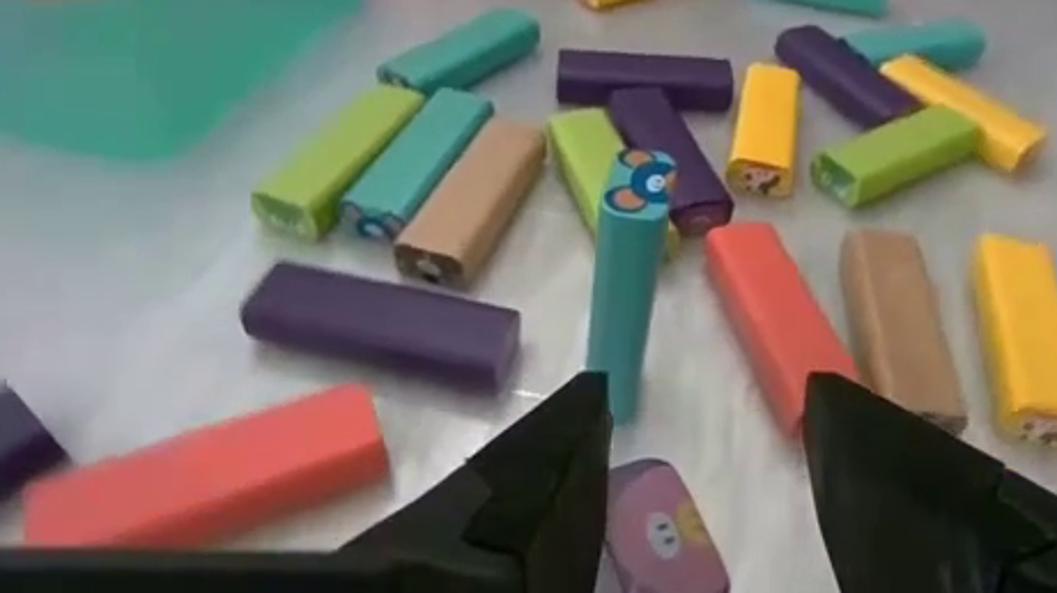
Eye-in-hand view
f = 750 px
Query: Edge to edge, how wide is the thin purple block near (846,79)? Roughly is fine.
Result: ~25 millimetres.
